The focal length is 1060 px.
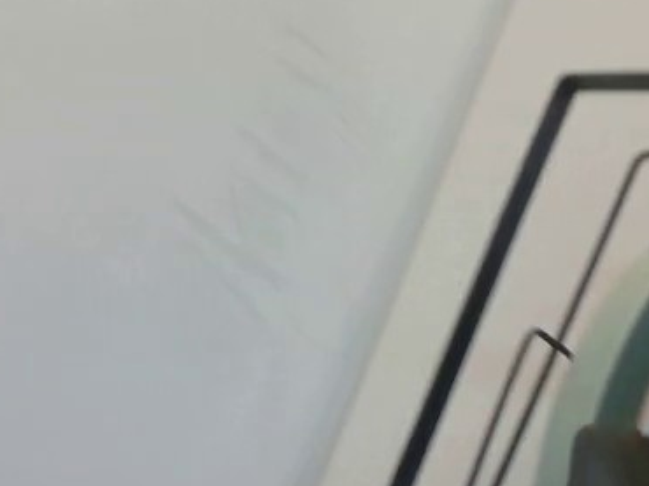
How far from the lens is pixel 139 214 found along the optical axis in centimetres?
53.1

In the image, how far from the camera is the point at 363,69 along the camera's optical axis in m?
0.62

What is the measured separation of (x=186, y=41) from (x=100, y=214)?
102 mm

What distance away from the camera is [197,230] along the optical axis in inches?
21.70

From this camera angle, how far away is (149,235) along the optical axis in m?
0.53

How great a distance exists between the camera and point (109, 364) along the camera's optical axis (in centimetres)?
52.1

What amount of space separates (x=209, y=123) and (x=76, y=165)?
79mm

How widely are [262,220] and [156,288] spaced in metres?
0.07

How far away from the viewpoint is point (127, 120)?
0.53m

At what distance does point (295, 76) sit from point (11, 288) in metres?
0.20

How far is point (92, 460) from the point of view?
20.33 inches

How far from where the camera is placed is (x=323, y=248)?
0.60 metres

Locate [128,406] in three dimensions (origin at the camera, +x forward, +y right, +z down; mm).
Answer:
(528, -98, 82)

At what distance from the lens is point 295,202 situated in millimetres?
590

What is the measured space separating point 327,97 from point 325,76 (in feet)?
0.04

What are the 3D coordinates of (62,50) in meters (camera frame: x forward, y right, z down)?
(0.505, -0.124, -0.092)

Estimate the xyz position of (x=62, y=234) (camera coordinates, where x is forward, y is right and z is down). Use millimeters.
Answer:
(505, -125, -4)

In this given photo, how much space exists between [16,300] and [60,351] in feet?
0.11
